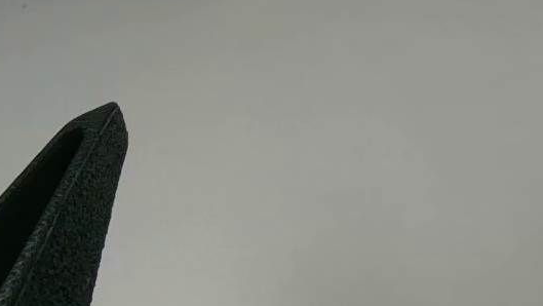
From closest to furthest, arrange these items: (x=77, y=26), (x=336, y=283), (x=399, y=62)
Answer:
1. (x=336, y=283)
2. (x=399, y=62)
3. (x=77, y=26)

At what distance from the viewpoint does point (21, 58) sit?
0.423 meters

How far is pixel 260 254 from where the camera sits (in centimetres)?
28.4

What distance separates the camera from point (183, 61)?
1.309 feet

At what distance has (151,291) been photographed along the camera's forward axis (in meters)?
0.278

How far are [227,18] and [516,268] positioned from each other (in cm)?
25.0

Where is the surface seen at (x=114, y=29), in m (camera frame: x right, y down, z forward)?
(-0.099, -0.079, 0.435)

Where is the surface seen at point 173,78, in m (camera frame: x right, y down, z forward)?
(-0.054, -0.043, 0.388)

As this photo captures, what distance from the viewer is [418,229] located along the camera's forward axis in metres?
0.281

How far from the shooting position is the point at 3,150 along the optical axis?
0.360 meters

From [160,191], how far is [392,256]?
0.115m

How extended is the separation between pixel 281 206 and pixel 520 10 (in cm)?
20.8

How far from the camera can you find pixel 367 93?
35.4 centimetres

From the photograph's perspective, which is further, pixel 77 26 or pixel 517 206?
pixel 77 26

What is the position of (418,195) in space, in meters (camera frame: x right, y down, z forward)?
(0.067, 0.019, 0.296)

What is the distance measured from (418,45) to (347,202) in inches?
5.05

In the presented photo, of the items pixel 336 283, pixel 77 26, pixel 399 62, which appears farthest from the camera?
pixel 77 26

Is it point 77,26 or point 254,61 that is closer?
point 254,61

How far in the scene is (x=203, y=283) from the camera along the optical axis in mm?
277

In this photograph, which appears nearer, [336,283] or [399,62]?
[336,283]

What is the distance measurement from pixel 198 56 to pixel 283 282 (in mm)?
177

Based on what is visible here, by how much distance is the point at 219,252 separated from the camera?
11.34 inches

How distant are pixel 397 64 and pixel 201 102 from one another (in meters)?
0.112
